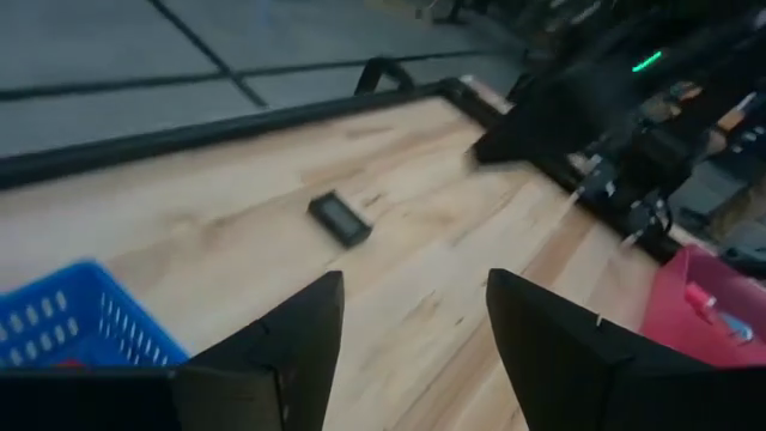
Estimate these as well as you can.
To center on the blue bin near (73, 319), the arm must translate left.
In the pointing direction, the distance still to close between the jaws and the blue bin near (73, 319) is 0.10 metres.
